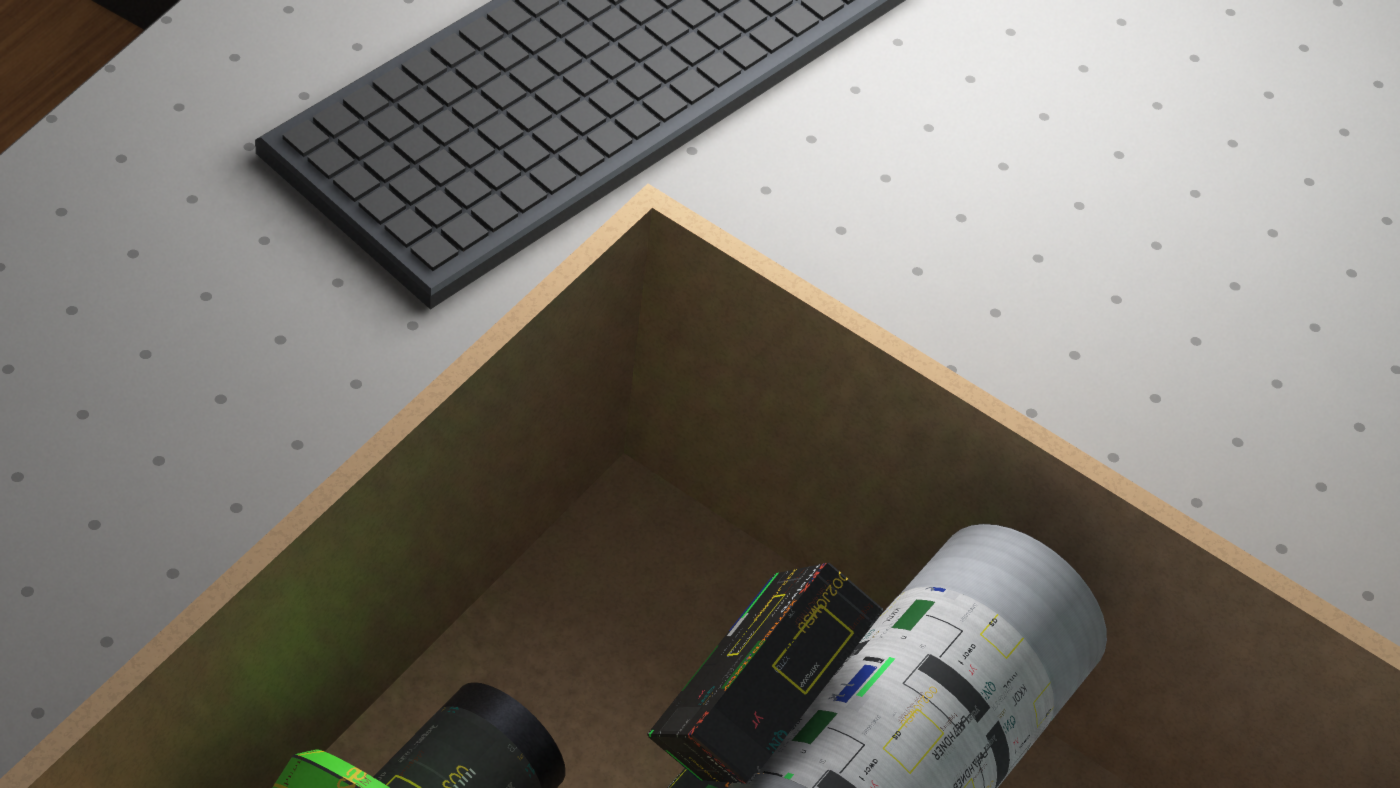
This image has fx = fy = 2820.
Q1. I need to know which is nearer the camera, the surface at [385, 198] or the surface at [1059, 505]. Answer in a sentence.
A1. The surface at [1059, 505] is closer.

Q2. How far does the camera sit from the box located at [765, 673]? Tell me briefly.
A2. About 1.01 meters.

Q3. What's the straight distance from the box located at [765, 673] over to the surface at [1059, 505]? Tell me briefly.
A3. roughly 0.16 meters

Q4. Give me the depth of the surface at [475, 127]. Answer in a sentence.
A4. The surface at [475, 127] sits about 1.39 meters away.

Q5. Find the depth of the surface at [1329, 1]. Answer in a sentence.
A5. I'd say 1.52 meters.

Q6. Of the surface at [707, 306] and the surface at [809, 40], which one is farther from the camera? Answer in a sentence.
A6. That would be the surface at [809, 40].

